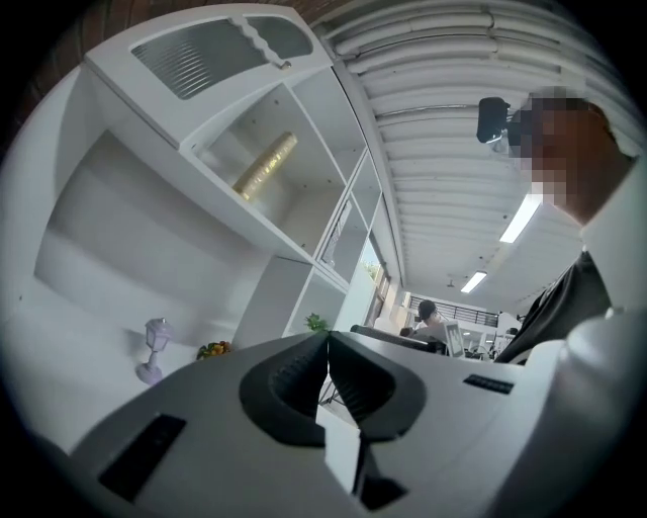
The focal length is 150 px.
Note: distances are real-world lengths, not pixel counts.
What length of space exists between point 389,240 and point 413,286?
8.268 feet

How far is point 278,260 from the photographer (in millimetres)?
542

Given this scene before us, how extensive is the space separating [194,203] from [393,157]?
1.949 meters

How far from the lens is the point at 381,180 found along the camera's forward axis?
1666mm

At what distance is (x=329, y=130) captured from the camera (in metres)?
0.607

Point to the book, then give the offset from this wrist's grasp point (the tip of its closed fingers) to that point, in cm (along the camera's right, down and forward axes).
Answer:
(337, 235), offset (3.3, -13.2, 40.5)

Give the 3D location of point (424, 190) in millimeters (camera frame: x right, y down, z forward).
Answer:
(1315, -898, 1724)

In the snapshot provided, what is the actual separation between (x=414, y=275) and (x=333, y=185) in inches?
174.49

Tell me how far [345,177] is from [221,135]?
466 millimetres

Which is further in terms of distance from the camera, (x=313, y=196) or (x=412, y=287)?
(x=412, y=287)

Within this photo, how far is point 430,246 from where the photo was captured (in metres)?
2.657

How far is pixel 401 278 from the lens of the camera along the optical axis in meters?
4.141

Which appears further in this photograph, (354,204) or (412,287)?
(412,287)

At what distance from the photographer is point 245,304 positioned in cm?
59.7

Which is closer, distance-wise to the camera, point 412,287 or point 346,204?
point 346,204

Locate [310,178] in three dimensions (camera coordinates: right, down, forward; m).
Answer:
(-0.056, -0.316, 0.563)

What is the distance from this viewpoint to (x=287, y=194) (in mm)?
614

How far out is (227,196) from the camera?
24.8 cm
